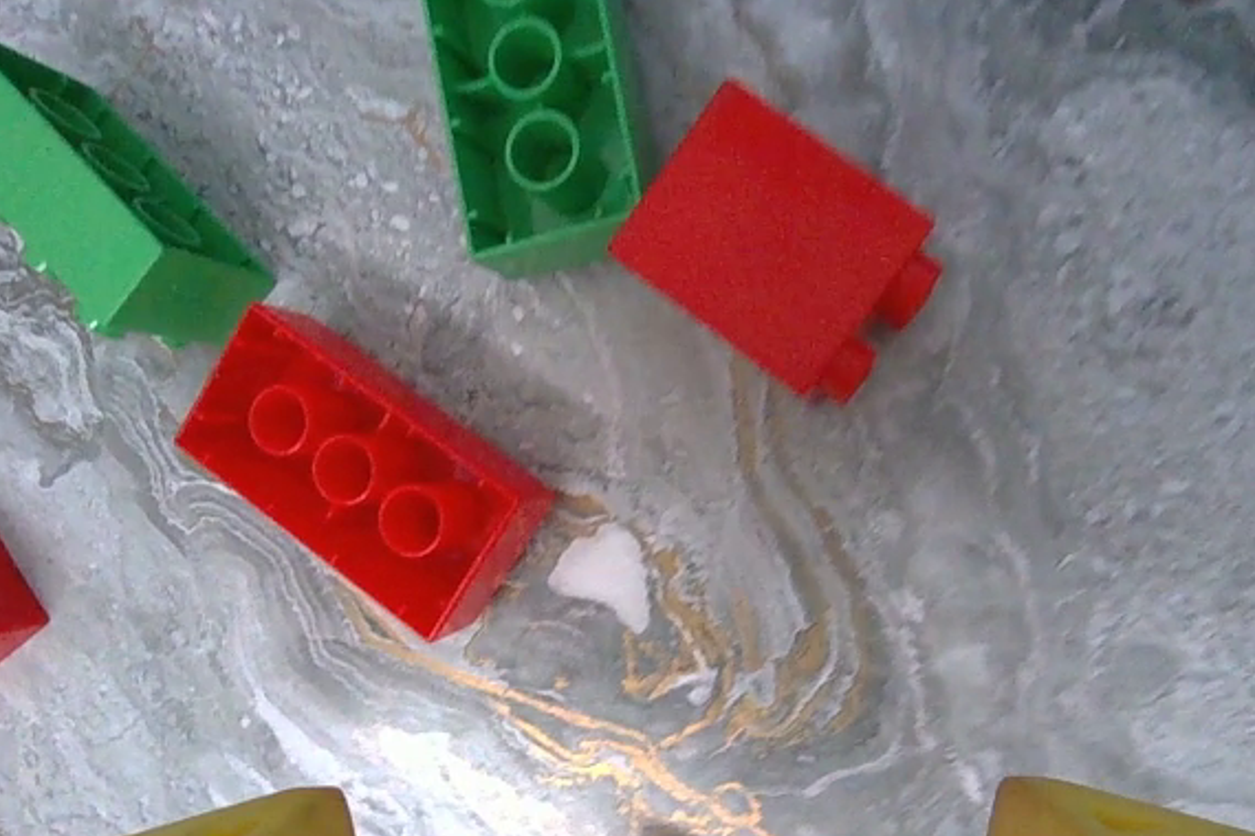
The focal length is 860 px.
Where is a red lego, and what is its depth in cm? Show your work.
Location: (760, 229)
Opposite edges: (723, 334), (847, 160)
Span in pixels = √((847 − 723)² + (334 − 160)²) = 214 px
Actual span ≈ 3.1 cm
Depth = focal length × actual span ÷ span in pixels = 860 × 3.1 ÷ 214 = 12.5 cm
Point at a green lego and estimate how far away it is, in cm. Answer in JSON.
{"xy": [100, 212], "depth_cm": 15.1}
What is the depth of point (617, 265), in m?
0.164
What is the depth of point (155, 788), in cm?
19.3
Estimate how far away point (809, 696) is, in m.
0.161
